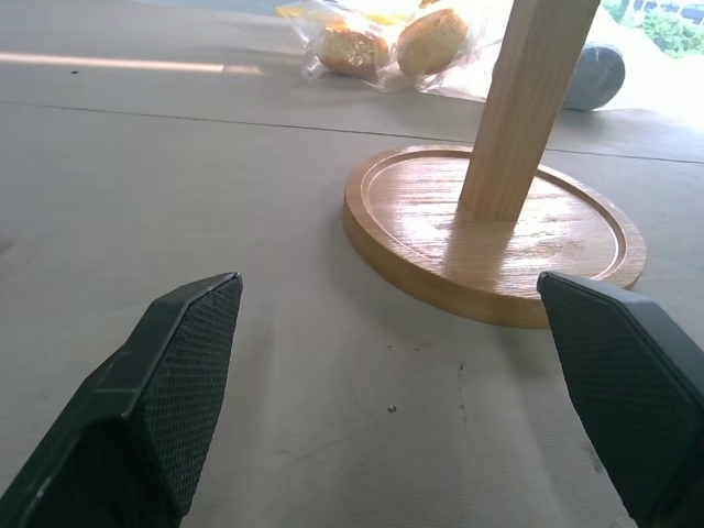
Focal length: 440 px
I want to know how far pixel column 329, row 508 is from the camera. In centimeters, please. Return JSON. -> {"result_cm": 9.4}
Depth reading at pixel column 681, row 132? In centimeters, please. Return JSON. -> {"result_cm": 36.3}
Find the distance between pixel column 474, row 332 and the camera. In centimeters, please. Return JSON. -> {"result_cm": 14.4}
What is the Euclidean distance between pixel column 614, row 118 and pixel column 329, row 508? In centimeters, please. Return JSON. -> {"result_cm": 40.1}
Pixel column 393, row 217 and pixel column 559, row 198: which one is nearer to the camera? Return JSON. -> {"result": "pixel column 393, row 217"}
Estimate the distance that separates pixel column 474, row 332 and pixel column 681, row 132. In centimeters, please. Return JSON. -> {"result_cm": 35.1}
